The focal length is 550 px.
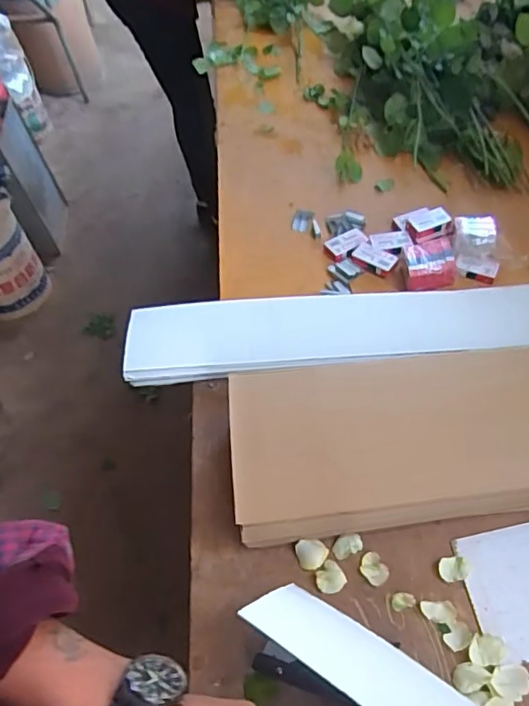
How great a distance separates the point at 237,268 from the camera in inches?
37.11

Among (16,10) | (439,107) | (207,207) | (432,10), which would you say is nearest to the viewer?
(439,107)

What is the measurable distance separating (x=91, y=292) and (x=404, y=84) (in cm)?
123.3

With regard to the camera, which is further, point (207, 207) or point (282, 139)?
point (207, 207)

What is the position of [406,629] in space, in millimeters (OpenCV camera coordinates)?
(153, 303, 536)

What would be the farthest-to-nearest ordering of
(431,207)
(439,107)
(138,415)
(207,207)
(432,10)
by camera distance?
(207,207)
(138,415)
(432,10)
(439,107)
(431,207)

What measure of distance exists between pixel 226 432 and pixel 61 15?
2219 millimetres

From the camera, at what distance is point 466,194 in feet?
3.33

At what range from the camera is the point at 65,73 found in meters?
2.45

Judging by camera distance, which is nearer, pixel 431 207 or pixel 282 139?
pixel 431 207

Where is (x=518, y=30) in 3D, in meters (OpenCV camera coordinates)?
(0.514, -0.622, 1.160)

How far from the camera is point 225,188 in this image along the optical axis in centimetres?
109.3

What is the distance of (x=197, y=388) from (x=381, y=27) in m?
0.85

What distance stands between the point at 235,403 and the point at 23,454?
102.4 centimetres

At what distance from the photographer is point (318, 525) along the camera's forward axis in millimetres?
587

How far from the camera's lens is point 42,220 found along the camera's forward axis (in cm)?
188.2

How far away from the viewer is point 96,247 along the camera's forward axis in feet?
6.93

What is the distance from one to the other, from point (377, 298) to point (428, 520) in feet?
1.17

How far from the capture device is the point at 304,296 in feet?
2.78

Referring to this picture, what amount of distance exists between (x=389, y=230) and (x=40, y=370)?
4.037ft

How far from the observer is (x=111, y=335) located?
1.85 meters

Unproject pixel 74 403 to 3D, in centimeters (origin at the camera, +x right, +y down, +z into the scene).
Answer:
(-51.0, 16.2, 163.2)

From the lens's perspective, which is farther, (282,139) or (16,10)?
(16,10)
